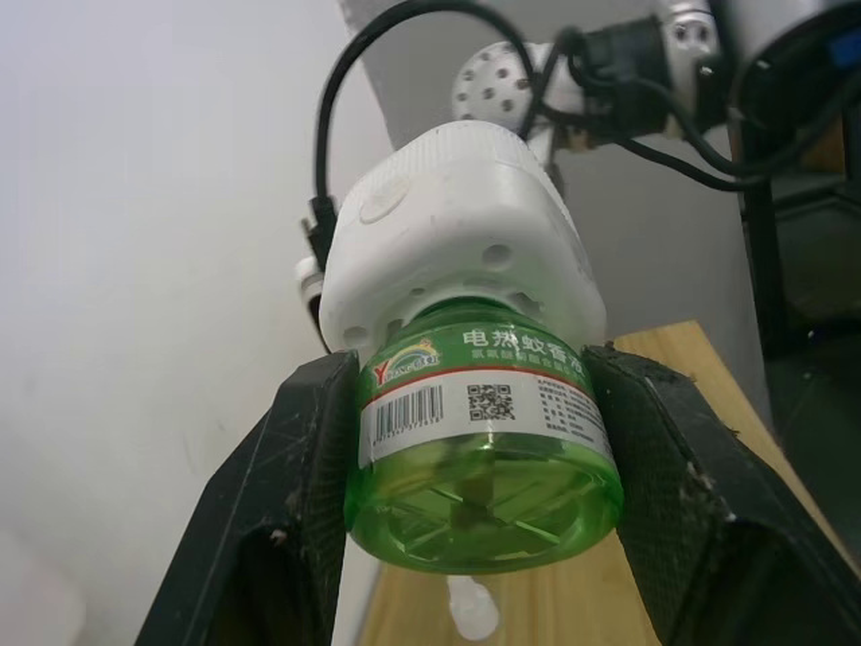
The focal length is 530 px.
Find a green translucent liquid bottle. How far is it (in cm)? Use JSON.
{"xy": [486, 474], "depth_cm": 6.9}
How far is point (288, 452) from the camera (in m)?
0.065
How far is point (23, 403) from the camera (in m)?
0.260
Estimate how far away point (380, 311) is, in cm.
10.1
